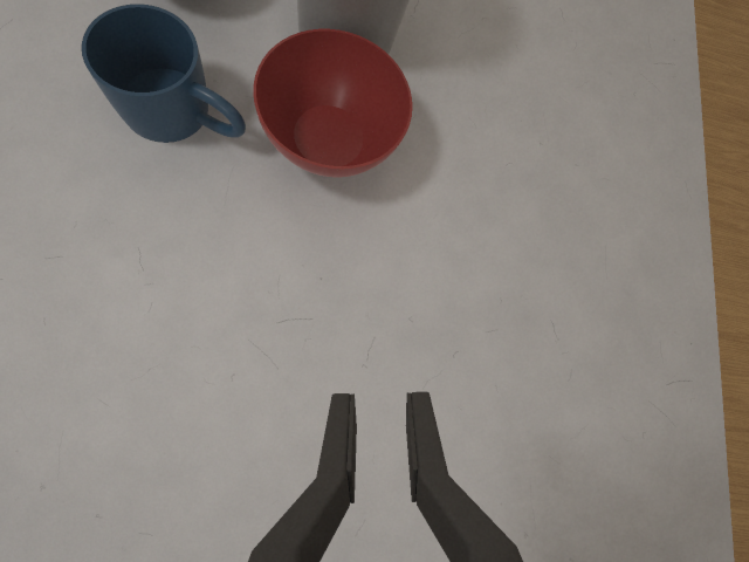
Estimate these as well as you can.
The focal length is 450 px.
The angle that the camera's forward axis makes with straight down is 18 degrees.
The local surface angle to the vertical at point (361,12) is 2 degrees.
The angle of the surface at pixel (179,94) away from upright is 0 degrees.
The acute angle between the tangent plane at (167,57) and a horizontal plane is 85 degrees.
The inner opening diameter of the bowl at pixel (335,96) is 0.119m.
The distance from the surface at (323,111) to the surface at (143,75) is 0.153m.
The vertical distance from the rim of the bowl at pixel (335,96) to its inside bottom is 0.056m.
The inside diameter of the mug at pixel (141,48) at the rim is 0.071m.
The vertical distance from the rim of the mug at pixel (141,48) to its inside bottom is 0.061m.
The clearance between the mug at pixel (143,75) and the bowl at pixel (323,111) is 0.012m.
